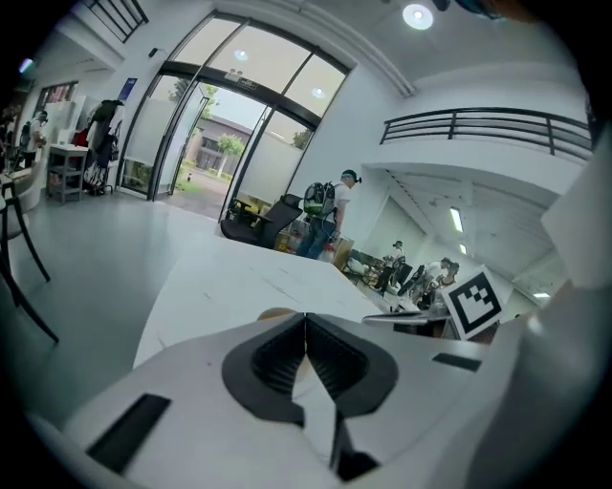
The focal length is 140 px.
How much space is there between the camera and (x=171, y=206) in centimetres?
220.7

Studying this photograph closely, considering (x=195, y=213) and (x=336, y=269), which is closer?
(x=336, y=269)

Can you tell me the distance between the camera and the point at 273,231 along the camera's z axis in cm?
162.5

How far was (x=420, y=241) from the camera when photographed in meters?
4.438

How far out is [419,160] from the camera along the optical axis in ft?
5.389

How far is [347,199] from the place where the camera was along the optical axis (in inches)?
67.94

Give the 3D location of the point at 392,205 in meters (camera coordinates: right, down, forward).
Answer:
(2.415, -1.028, 3.519)

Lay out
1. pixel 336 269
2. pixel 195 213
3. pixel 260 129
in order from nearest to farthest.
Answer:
pixel 336 269
pixel 260 129
pixel 195 213

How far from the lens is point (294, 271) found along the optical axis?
54.8 cm

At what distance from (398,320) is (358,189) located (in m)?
3.317

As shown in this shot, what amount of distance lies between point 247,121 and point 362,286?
4568 millimetres

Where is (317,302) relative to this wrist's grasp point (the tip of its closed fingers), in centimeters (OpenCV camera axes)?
(3.5, 12.9, 31.5)

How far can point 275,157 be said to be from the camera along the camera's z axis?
2507mm

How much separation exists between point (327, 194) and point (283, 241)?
36.58 inches

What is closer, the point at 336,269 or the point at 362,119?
the point at 336,269

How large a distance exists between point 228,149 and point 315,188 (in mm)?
2177

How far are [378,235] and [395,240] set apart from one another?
86.5 centimetres

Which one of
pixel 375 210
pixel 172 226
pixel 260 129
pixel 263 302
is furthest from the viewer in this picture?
pixel 375 210

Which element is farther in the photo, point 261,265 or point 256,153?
point 256,153

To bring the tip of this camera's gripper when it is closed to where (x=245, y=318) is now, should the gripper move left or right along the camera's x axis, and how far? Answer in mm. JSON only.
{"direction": "left", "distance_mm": 126}

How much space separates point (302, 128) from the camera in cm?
241.6

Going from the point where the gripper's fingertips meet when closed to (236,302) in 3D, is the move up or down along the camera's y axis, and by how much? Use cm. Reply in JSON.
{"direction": "down", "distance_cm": 7.7}

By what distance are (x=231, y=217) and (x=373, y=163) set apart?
2.988 meters

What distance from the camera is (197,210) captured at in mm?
2751

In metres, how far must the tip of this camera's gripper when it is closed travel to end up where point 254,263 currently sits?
0.406

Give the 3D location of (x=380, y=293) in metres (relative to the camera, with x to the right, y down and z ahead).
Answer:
(2.090, 1.387, 3.583)

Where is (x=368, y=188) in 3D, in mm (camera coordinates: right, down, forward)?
(1500, -1275, 3074)
